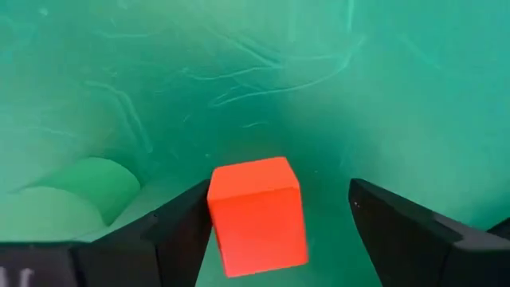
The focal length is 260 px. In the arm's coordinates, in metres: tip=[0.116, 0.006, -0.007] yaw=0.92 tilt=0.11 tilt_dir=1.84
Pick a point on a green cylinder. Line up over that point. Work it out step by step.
Green cylinder: at (72, 198)
Going straight down, the gripper lands at: (280, 188)
Offset right in the picture ≈ -0.067 m
Offset up in the picture ≈ 0.012 m, ignoring height (the point only appears below the landing spot because of the viewpoint)
Picture right, in the arm's axes = (cos(yaw), sin(yaw)) = (cos(0.92), sin(0.92)) = (0.606, 0.796)
Picture up, in the arm's axes = (-sin(yaw), cos(yaw)) = (-0.796, 0.606)
Move = offset right · picture right + offset up · picture up = -0.067 · (0.606, 0.796) + 0.012 · (-0.796, 0.606) = (-0.050, -0.046) m
Target = tip + move = (0.116, 0.006) + (-0.050, -0.046) = (0.066, -0.040) m
Distance to move = √((-0.050)² + (-0.046)²) = 0.068 m
Lined up already (within 0.02 m)? 0.068 ≥ 0.02, so no
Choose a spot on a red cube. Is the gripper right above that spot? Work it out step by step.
Red cube: at (256, 214)
Going straight down, the gripper lands at: (280, 188)
Offset right in the picture ≈ -0.012 m
Offset up in the picture ≈ 0.002 m
Picture right, in the arm's axes = (cos(yaw), sin(yaw)) = (cos(0.92), sin(0.92)) = (0.606, 0.796)
Picture up, in the arm's axes = (-sin(yaw), cos(yaw)) = (-0.796, 0.606)
Move = offset right · picture right + offset up · picture up = -0.012 · (0.606, 0.796) + 0.002 · (-0.796, 0.606) = (-0.009, -0.008) m
Target = tip + move = (0.116, 0.006) + (-0.009, -0.008) = (0.107, -0.002) m
Distance to move = √((-0.009)² + (-0.008)²) = 0.012 m
Lined up (within 0.02 m)? 0.012 < 0.02, so yes
